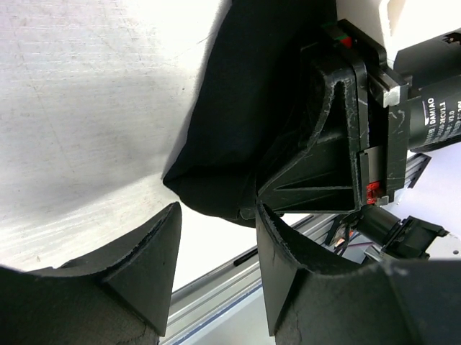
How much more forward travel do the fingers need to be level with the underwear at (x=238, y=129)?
5.9 cm from the fingertips.

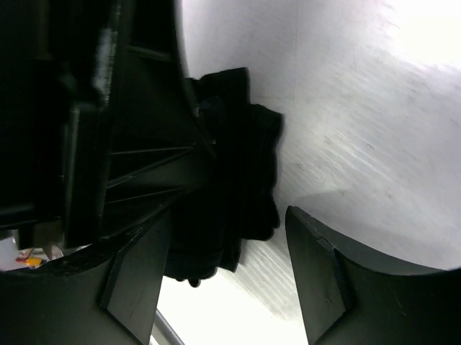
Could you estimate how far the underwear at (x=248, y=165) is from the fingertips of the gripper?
Distance is 2.6 cm.

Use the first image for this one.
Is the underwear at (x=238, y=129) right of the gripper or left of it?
Right for the underwear at (x=238, y=129).

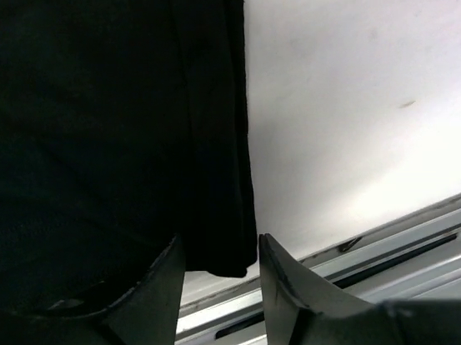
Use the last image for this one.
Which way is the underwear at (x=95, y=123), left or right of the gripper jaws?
Left, I think.

